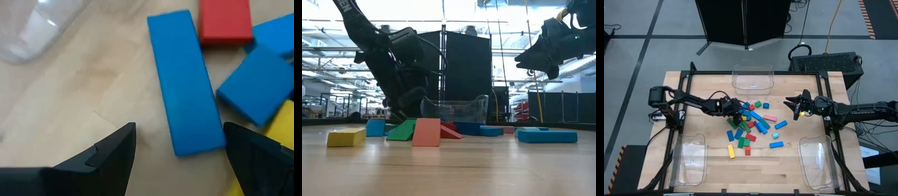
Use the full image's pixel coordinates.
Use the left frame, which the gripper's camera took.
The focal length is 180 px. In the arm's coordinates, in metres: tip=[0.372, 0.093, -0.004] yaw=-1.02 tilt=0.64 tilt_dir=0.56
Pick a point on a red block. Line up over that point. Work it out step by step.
Red block: at (224, 21)
Spot straight below the gripper: (178, 133)
Error right in the picture ≈ 0.028 m
Error up in the picture ≈ 0.065 m
Picture right, in the arm's axes = (cos(yaw), sin(yaw)) = (cos(-1.02), sin(-1.02)) = (0.523, -0.852)
Picture up, in the arm's axes = (-sin(yaw), cos(yaw)) = (0.852, 0.523)
Move = error right × picture right + error up × picture up = 0.028 × (0.523, -0.852) + 0.065 × (0.852, 0.523) = (0.070, 0.010) m
Target = tip + move = (0.372, 0.093) + (0.070, 0.010) = (0.442, 0.103) m
Distance to move = √(0.070² + 0.010²) = 0.071 m
Lined up before moving (within 0.02 m)? 0.071 ≥ 0.02, so no
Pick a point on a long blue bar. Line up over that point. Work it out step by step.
Long blue bar: at (185, 111)
Spot straight below the gripper: (178, 133)
Error right in the picture ≈ 0.004 m
Error up in the picture ≈ 0.010 m
Picture right, in the arm's axes = (cos(yaw), sin(yaw)) = (cos(-1.02), sin(-1.02)) = (0.523, -0.852)
Picture up, in the arm's axes = (-sin(yaw), cos(yaw)) = (0.852, 0.523)
Move = error right × picture right + error up × picture up = 0.004 × (0.523, -0.852) + 0.010 × (0.852, 0.523) = (0.011, 0.002) m
Target = tip + move = (0.372, 0.093) + (0.011, 0.002) = (0.383, 0.095) m
Distance to move = √(0.011² + 0.002²) = 0.011 m
Lined up before moving (within 0.02 m)? 0.011 < 0.02, so yes
